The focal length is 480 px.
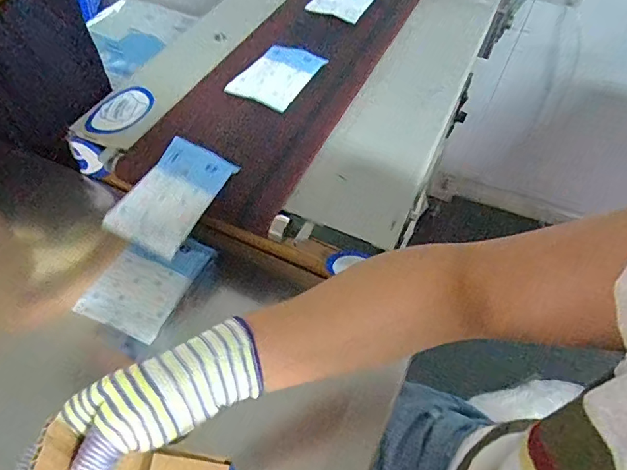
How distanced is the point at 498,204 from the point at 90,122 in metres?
1.422

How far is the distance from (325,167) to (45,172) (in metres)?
0.458

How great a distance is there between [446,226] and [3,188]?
4.301 ft

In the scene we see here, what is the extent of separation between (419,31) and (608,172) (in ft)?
2.679

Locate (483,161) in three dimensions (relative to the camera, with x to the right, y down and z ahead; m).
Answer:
(0.611, -0.265, 1.786)

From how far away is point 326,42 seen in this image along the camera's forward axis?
103.2cm

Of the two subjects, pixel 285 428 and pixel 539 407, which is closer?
pixel 285 428

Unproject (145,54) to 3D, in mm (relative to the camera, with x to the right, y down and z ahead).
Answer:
(-387, -415, 1072)

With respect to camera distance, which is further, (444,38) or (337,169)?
(444,38)

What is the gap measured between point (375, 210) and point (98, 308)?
1.030 feet

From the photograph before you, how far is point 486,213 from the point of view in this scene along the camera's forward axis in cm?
164.9

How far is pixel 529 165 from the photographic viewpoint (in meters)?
1.765

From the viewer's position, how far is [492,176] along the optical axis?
1.829m

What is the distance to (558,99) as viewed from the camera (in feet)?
4.931

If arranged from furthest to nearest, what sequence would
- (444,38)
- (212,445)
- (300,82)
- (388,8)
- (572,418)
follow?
1. (444,38)
2. (388,8)
3. (300,82)
4. (212,445)
5. (572,418)

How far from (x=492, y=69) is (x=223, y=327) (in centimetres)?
136.4

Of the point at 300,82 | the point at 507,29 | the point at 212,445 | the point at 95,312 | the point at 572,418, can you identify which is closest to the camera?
the point at 572,418

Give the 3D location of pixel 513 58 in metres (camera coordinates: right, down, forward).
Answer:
(0.552, -0.488, 1.374)

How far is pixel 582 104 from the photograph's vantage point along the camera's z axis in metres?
1.490

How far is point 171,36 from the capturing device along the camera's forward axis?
3.677 ft

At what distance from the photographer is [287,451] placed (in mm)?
548

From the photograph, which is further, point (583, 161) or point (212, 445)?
point (583, 161)

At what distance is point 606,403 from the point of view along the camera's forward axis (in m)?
0.260
